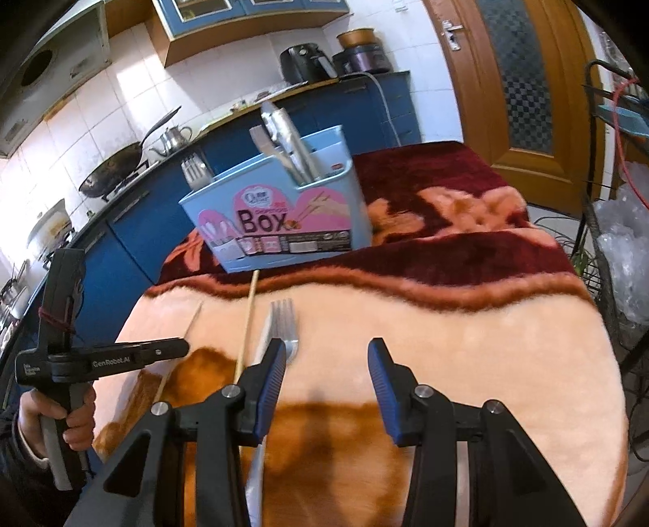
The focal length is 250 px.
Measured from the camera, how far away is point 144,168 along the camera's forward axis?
72.3 cm

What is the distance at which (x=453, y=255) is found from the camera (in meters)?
0.183

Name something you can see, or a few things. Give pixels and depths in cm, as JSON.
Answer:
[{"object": "metal fork", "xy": [285, 324], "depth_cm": 18.8}, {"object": "blanket", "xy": [467, 357], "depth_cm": 12.5}]

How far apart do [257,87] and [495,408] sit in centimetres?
154.6

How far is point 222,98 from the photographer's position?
95.7 cm

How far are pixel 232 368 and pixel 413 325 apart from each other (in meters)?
0.141

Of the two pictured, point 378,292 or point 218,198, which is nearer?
point 378,292

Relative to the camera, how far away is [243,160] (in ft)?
2.437

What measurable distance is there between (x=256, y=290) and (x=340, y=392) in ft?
0.461

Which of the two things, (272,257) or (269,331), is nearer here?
(269,331)

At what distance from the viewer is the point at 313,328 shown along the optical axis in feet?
0.600

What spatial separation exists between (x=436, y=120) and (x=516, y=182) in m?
0.584

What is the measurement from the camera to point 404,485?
0.287 ft

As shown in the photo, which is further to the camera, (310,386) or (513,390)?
(310,386)

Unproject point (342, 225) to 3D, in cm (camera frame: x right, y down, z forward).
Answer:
(1.6, -5.1, 22.2)

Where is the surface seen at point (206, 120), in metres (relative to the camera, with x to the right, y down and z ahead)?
(-0.602, -0.820, 0.963)

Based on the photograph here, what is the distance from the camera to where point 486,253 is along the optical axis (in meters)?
0.170

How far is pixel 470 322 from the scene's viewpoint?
0.456 ft
